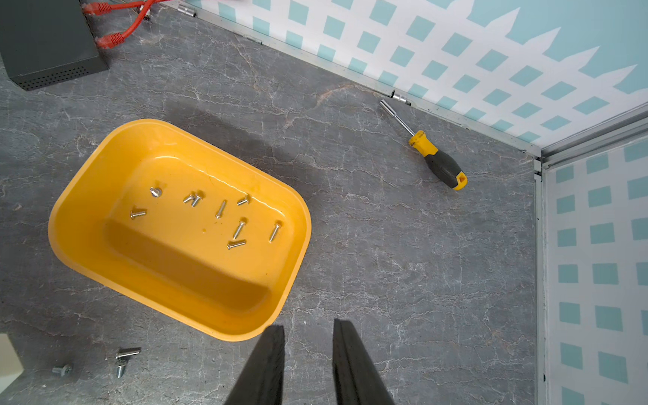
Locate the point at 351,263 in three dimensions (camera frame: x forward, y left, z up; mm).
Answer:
(366, -39, -82)

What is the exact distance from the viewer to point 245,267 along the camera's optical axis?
324 millimetres

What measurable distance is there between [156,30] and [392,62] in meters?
0.39

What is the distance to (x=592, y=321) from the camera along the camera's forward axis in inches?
16.57

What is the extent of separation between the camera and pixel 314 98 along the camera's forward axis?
0.41 metres

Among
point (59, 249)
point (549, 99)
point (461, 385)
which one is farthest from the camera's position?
point (549, 99)

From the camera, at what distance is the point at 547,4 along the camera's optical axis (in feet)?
1.08

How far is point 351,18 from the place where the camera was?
0.40 m

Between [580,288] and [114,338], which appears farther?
[580,288]

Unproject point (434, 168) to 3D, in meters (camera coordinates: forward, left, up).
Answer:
(0.423, -0.179, 0.053)

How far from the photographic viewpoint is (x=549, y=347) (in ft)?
1.52

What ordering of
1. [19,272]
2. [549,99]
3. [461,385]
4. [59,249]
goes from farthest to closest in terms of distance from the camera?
[549,99], [461,385], [19,272], [59,249]

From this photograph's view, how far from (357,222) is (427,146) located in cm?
16.8

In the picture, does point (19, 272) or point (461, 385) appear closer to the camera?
point (19, 272)

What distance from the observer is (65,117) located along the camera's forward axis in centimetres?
31.2

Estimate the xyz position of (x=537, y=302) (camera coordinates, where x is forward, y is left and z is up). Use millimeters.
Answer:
(434, -348, -152)

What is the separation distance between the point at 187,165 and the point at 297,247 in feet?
0.61

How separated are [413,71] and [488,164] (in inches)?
8.18

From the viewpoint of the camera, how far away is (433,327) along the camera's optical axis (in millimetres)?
375

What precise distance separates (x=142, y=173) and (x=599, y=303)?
699 mm

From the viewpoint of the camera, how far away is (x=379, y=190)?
1.329 feet

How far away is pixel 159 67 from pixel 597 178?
74.9 centimetres

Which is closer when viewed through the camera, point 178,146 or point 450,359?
point 178,146
